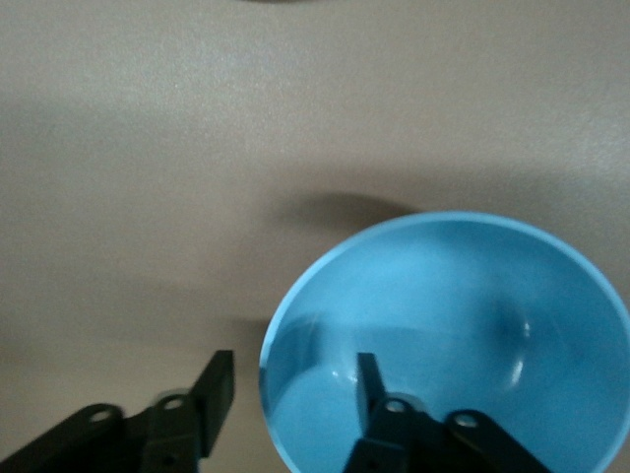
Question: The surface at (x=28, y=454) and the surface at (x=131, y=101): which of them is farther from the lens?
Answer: the surface at (x=131, y=101)

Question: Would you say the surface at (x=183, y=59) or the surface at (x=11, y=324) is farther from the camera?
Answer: the surface at (x=11, y=324)

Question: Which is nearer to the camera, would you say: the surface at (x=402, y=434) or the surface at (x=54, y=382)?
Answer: the surface at (x=402, y=434)

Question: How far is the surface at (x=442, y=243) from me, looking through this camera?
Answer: 16.9 centimeters

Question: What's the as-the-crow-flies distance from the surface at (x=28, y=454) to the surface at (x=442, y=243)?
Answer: 15.6 centimeters

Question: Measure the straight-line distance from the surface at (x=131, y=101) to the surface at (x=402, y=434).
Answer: 17.2 centimeters

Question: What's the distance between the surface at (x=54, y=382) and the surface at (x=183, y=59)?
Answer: 18.8 centimeters

